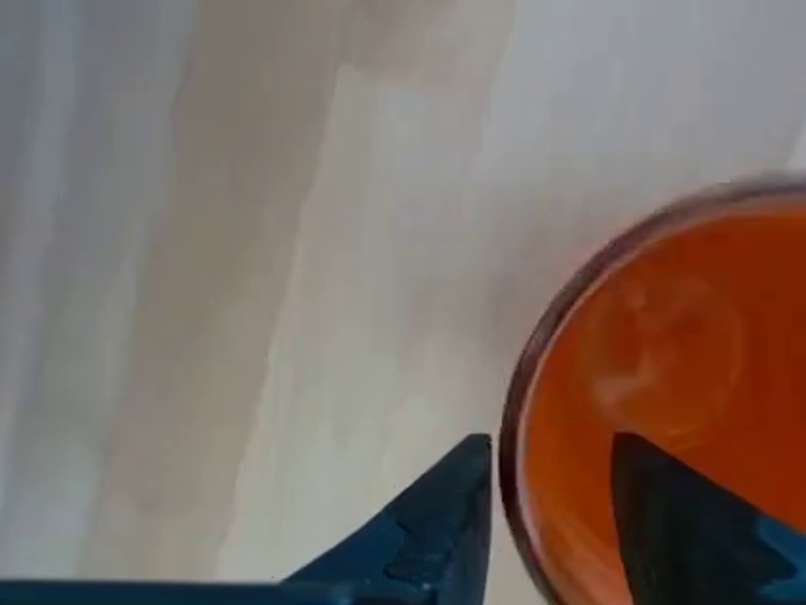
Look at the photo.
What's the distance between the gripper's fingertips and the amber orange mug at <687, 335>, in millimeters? 93 millimeters away.
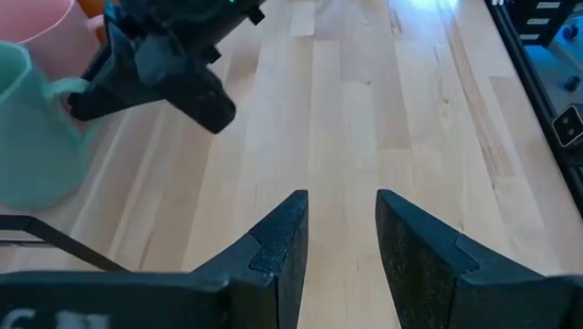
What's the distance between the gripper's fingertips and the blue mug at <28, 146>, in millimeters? 248 millimeters away.
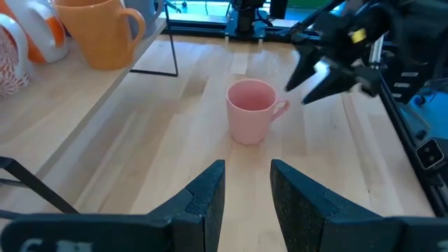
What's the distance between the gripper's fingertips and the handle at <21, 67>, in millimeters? 369 millimeters away.
